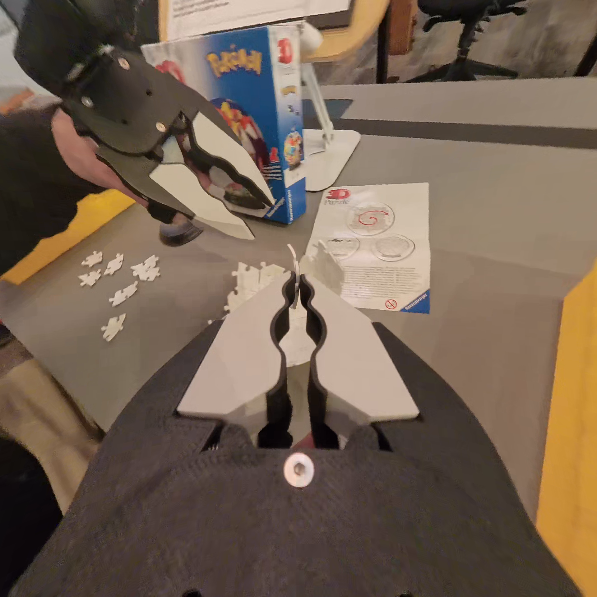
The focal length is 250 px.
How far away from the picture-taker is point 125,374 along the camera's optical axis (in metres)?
0.30

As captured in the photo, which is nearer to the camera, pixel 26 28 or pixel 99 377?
pixel 26 28

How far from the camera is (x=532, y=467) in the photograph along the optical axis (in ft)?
0.60

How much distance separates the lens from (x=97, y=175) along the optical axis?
21.5 centimetres

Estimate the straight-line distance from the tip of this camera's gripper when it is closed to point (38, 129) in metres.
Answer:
0.25

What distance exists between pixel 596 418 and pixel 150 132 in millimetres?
338

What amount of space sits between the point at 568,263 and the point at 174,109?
15.27 inches

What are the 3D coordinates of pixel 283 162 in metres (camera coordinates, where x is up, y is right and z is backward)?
(0.163, -0.018, -0.300)

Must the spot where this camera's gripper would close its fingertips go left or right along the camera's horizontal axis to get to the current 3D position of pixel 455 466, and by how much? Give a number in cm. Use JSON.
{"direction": "right", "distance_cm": 3.4}

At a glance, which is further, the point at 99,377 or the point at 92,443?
the point at 99,377

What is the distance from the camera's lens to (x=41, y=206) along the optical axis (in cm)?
23.8

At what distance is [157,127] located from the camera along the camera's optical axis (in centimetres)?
18.9

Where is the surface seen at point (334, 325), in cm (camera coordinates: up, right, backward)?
(-1.0, 1.3, -9.3)

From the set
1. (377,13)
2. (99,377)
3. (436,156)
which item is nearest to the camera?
(377,13)

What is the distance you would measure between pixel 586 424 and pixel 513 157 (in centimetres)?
35.1

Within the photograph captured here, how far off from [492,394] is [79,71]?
14.81 inches

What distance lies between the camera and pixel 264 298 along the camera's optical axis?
0.11 m

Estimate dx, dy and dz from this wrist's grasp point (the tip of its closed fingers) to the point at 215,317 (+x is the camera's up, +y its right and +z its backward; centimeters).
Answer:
(-3.8, -10.5, -16.5)

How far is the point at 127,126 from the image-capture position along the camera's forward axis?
178 mm

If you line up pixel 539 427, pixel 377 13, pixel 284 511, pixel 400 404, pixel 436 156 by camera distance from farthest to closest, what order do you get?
pixel 436 156 > pixel 377 13 > pixel 539 427 > pixel 400 404 > pixel 284 511

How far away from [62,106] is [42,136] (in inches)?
2.55

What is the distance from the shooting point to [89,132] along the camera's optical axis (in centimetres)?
17.3

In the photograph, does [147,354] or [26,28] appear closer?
[26,28]

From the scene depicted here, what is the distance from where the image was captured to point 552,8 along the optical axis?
1.89 meters

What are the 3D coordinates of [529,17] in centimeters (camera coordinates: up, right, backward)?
(212.9, 175.4, -189.8)

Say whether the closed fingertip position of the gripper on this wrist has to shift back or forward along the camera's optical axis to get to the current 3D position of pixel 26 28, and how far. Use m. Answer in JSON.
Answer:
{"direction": "back", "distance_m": 0.025}

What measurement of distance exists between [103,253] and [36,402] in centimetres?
24.4
